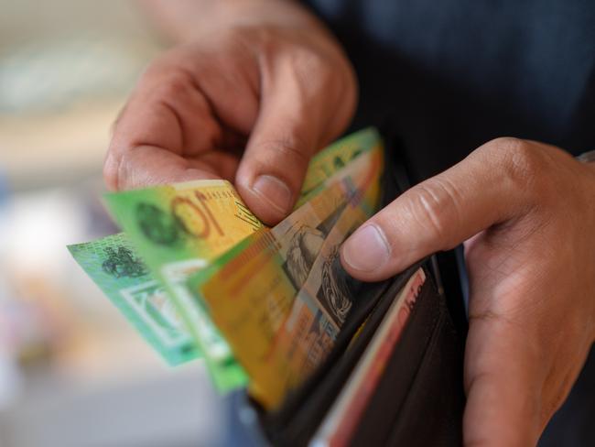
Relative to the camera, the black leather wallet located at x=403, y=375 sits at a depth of 29.8 centimetres.
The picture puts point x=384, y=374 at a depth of 28.7 centimetres.
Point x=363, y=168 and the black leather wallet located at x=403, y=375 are 11.4 centimetres apart.
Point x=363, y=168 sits 38.6 centimetres from the camera.
